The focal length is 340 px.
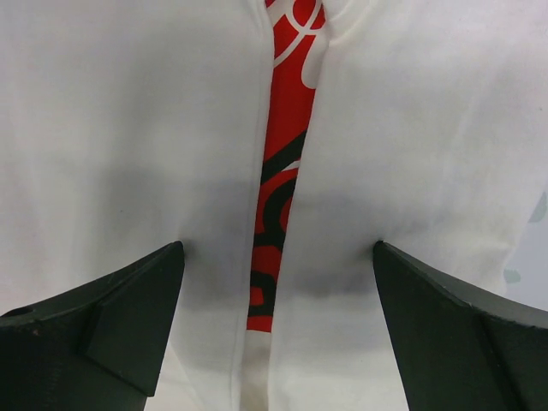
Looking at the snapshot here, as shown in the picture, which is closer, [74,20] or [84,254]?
[74,20]

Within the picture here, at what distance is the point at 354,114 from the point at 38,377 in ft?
0.395

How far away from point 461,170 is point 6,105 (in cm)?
19.0

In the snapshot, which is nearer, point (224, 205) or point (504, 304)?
point (504, 304)

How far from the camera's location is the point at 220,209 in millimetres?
147

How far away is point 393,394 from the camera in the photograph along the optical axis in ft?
0.567

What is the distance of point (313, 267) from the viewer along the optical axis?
0.152 metres

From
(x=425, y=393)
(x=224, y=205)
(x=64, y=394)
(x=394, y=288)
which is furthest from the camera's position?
(x=224, y=205)

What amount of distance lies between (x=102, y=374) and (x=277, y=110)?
103 mm

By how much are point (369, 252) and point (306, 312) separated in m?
0.042

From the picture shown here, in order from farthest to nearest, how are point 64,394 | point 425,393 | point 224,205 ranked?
1. point 224,205
2. point 425,393
3. point 64,394

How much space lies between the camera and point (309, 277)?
154 millimetres

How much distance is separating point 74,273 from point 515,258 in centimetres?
20.9

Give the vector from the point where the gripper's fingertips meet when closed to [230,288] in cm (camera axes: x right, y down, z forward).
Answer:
(-2.2, 1.9, 0.9)

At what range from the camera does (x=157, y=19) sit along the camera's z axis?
12.4 cm

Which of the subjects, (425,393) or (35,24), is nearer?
(425,393)

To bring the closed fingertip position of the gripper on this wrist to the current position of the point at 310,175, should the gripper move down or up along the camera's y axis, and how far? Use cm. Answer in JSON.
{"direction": "up", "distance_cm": 3.2}

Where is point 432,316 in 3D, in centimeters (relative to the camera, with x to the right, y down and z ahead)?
(4.2, 2.9, 9.1)

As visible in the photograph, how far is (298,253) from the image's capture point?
0.151 meters

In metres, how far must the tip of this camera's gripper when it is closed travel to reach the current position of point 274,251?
0.003

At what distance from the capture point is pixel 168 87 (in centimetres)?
13.3

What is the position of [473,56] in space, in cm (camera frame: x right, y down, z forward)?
(7.1, -5.7, 12.2)

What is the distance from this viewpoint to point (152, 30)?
0.126 m

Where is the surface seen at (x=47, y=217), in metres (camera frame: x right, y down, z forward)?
(-0.110, 0.003, 0.157)

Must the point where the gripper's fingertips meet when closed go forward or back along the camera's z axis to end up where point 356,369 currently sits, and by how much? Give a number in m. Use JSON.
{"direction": "forward", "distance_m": 0.019}

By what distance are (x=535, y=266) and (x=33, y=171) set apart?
230mm

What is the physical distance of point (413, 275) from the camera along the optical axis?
0.104 m
